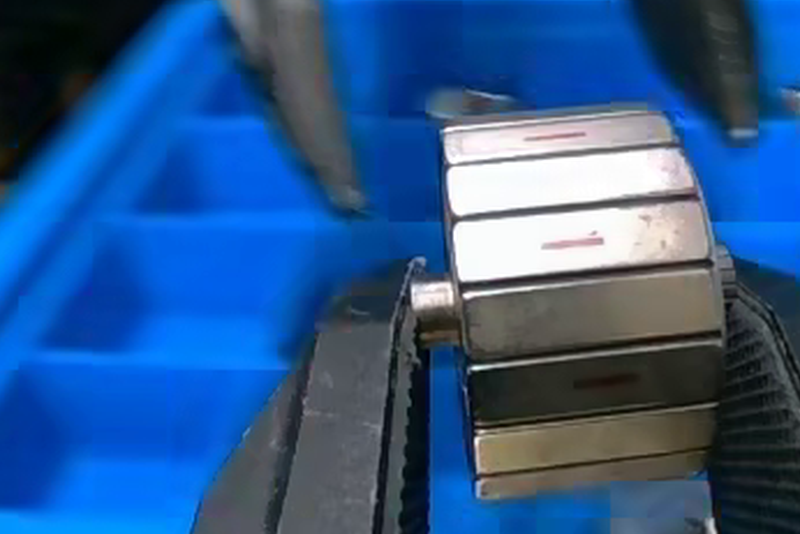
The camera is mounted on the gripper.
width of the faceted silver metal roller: 30 mm
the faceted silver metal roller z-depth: 83 mm
